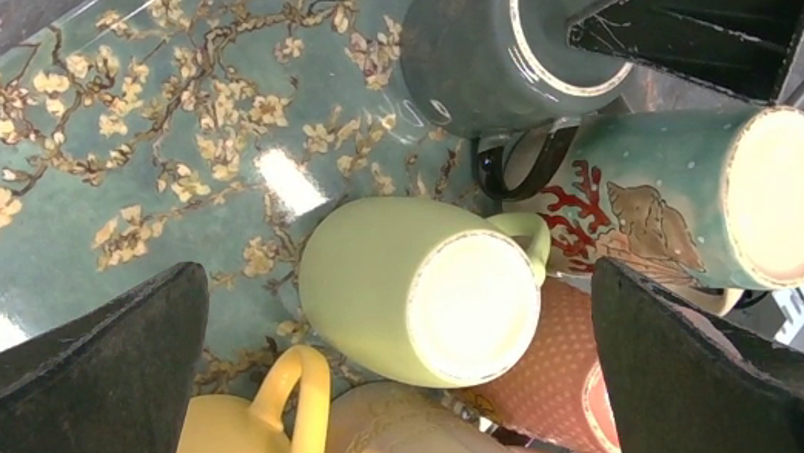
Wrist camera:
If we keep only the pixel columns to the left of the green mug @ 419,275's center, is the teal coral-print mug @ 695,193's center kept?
no

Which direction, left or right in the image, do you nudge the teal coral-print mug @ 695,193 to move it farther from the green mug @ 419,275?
right

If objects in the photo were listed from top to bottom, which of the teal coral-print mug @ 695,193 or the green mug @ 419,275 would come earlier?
the teal coral-print mug

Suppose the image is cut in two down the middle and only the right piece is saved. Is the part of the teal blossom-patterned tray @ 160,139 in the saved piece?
no

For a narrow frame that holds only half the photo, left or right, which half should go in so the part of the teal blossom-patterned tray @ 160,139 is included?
left

